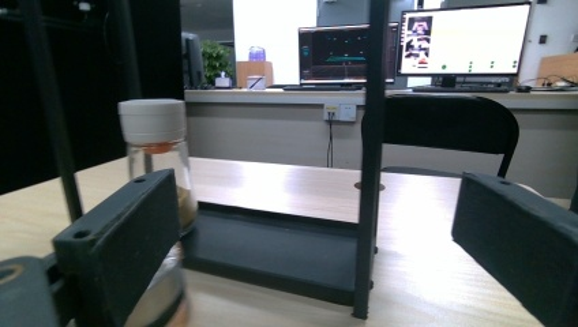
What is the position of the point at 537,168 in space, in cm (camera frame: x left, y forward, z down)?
(-123.2, 145.8, 2.0)

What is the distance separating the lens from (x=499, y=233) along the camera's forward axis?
0.264 feet

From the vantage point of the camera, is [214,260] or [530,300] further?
[214,260]

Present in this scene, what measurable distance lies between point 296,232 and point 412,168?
120.6 cm

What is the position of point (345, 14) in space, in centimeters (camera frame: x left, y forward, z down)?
(-79.8, 413.4, -209.2)

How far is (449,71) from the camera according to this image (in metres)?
1.721

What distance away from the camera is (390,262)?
310mm

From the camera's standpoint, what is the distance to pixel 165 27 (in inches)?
55.44

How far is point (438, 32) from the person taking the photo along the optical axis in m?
1.695

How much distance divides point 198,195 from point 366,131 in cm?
38.8

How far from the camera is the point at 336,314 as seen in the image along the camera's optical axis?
241 mm

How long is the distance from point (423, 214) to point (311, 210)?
0.160 m

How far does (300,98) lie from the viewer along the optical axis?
1.721 m

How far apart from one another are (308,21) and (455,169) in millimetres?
3235

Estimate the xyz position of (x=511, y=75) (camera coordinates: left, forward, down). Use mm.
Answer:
(-1225, 1618, -486)

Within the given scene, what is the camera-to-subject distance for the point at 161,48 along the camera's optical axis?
141.3cm

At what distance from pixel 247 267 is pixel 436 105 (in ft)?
2.934

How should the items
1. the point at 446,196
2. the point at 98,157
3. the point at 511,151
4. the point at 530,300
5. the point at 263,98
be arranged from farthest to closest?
1. the point at 263,98
2. the point at 98,157
3. the point at 511,151
4. the point at 446,196
5. the point at 530,300

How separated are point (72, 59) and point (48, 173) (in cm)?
50.7

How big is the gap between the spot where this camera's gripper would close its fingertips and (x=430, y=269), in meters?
0.248

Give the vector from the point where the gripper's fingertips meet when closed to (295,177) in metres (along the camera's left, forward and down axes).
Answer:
(-0.005, 0.499, 0.022)

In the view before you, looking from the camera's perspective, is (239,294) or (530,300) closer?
(530,300)

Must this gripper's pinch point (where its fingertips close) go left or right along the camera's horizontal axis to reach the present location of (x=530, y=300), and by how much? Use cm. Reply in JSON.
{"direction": "right", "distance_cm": 5.0}

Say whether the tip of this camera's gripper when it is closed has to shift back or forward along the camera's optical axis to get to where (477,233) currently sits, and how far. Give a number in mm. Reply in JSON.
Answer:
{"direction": "back", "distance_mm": 24}

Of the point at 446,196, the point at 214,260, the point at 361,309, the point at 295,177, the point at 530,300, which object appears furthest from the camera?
the point at 295,177

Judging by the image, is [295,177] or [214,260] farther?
[295,177]

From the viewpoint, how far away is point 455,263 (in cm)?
30.5
